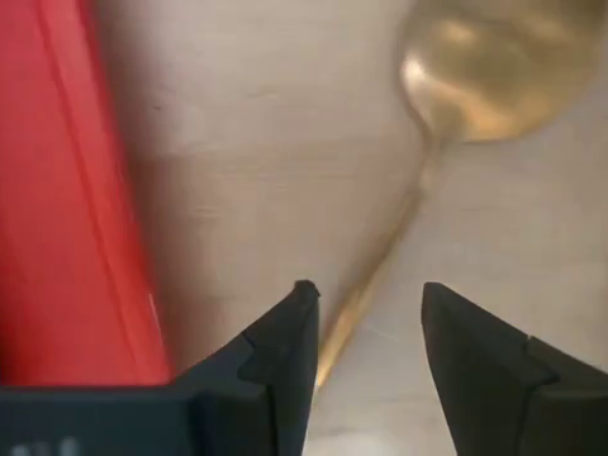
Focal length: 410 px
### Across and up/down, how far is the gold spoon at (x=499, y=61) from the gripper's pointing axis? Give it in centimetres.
It's 4.0 cm to the right and 6.0 cm up.

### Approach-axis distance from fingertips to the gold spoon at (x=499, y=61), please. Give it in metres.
The gold spoon at (x=499, y=61) is 0.043 m ahead.

